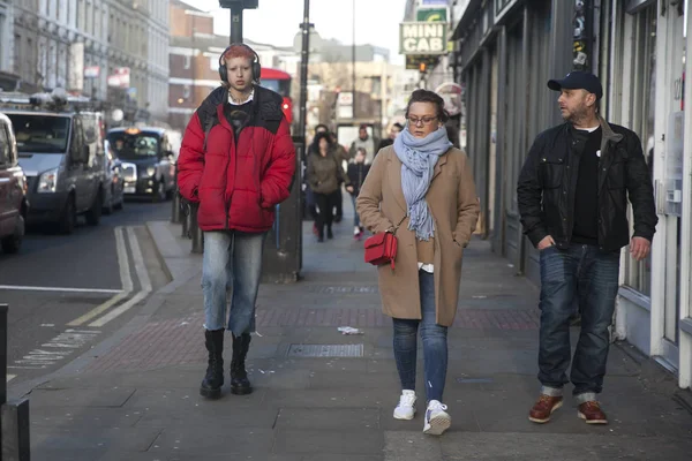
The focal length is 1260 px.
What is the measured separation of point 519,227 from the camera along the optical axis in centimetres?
1469

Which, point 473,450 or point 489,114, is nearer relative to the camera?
point 473,450

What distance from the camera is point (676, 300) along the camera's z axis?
7832 mm

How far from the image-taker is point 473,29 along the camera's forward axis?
77.5 feet

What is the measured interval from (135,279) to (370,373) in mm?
7337

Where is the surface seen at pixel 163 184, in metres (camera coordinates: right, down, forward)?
(-5.24, -1.31, 36.03)

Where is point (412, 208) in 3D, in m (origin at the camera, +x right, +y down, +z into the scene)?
(0.33, -0.11, 6.26)

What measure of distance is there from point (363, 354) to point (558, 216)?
2.63m

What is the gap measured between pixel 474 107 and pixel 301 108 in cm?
332

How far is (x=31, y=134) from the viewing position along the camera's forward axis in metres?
21.9

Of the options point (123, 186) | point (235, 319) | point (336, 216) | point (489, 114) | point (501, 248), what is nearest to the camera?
point (235, 319)

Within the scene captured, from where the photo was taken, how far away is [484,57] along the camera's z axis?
826 inches

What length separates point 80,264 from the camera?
1627 cm

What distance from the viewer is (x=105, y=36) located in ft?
243

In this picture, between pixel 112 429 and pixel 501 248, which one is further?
pixel 501 248

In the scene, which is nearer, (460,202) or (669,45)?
(460,202)

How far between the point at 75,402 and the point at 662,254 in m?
3.75

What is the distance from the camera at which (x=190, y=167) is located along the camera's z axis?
6910 millimetres

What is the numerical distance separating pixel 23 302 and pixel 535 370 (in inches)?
233

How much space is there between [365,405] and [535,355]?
2.08 metres

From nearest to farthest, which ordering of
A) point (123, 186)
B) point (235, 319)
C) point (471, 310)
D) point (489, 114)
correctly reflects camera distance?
point (235, 319) → point (471, 310) → point (489, 114) → point (123, 186)

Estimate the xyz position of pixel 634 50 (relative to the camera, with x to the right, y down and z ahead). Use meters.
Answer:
(2.12, -1.33, 9.23)

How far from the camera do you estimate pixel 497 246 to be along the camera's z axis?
675 inches
